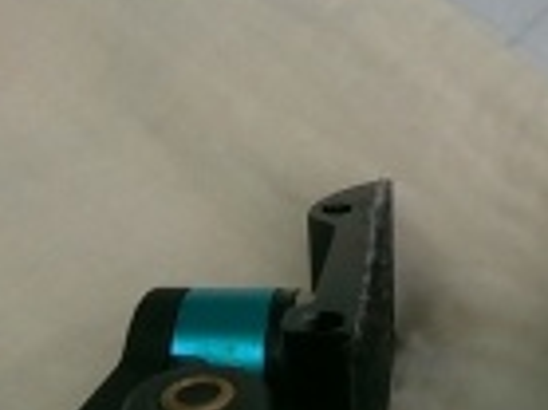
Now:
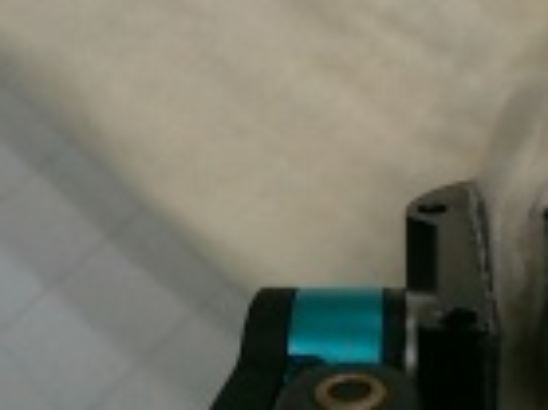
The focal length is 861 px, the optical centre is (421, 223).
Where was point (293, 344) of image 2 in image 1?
on the gripper
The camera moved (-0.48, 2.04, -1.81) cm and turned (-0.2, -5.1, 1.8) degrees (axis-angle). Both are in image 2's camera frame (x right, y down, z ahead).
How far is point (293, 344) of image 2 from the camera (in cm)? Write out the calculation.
Match in image 1: it moves with the camera, so can't triangulate
Depth: about 8.2 cm
